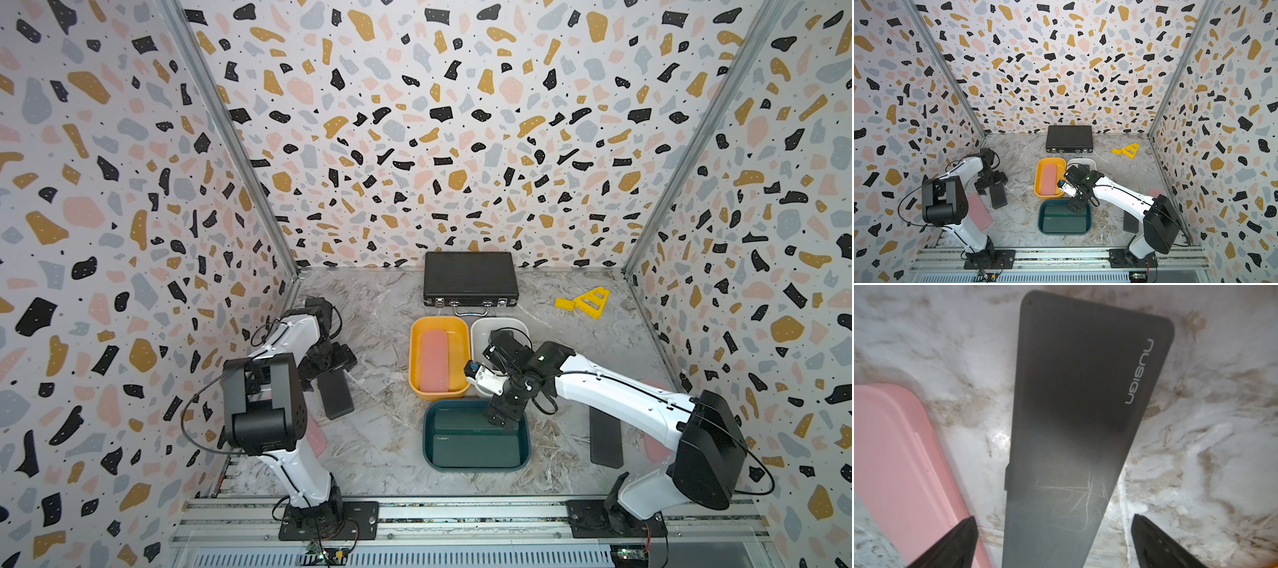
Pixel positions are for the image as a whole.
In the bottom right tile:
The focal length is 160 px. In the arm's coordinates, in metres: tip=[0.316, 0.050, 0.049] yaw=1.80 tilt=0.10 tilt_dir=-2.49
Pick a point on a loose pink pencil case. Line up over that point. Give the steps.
Loose pink pencil case: at (877, 446)
Going straight down, the gripper lands at: (1055, 505)
Error right in the image ≈ -0.127 m
Error up in the image ≈ 0.034 m
Image right, in the arm's axes = (cos(yaw), sin(yaw)) = (cos(1.80), sin(1.80)) = (-0.227, 0.974)
Image up, in the arm's axes = (-sin(yaw), cos(yaw)) = (-0.974, -0.227)
Move = error right * image right + error up * image up = -0.127 * (-0.227, 0.974) + 0.034 * (-0.974, -0.227) = (-0.004, -0.131) m
Goal = tip + move = (0.316, 0.050) + (-0.004, -0.131) = (0.312, -0.081) m
Distance to move = sqrt((-0.004)^2 + (-0.131)^2) = 0.131 m
Lined up already (within 0.02 m)? 0.131 >= 0.02, so no
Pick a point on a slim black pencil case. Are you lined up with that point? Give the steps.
Slim black pencil case: at (1075, 409)
Going straight down, the gripper lands at: (1055, 505)
Error right in the image ≈ 0.010 m
Error up in the image ≈ 0.062 m
Image right, in the arm's axes = (cos(yaw), sin(yaw)) = (cos(1.80), sin(1.80)) = (-0.227, 0.974)
Image up, in the arm's axes = (-sin(yaw), cos(yaw)) = (-0.974, -0.227)
Move = error right * image right + error up * image up = 0.010 * (-0.227, 0.974) + 0.062 * (-0.974, -0.227) = (-0.063, -0.004) m
Goal = tip + move = (0.316, 0.050) + (-0.063, -0.004) = (0.253, 0.046) m
Distance to move = sqrt((-0.063)^2 + (-0.004)^2) = 0.063 m
Lined up (within 0.02 m)? 0.063 >= 0.02, so no
